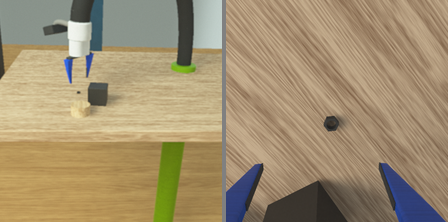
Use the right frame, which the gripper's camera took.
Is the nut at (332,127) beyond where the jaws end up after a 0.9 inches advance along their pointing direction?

Yes

